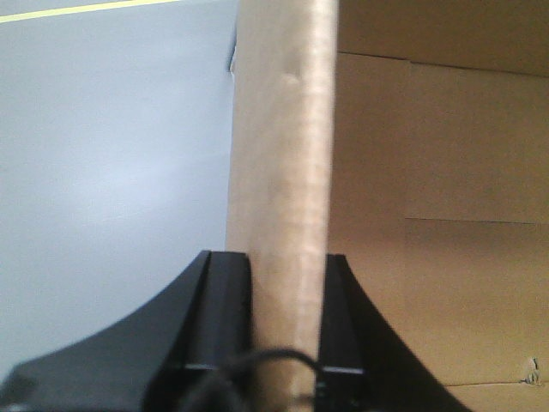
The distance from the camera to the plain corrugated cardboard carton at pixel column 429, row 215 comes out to 0.347 m.
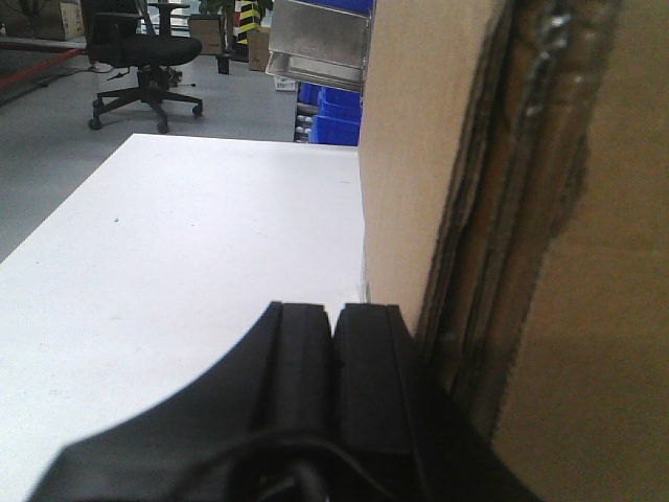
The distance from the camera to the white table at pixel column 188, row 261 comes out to 0.464 m.
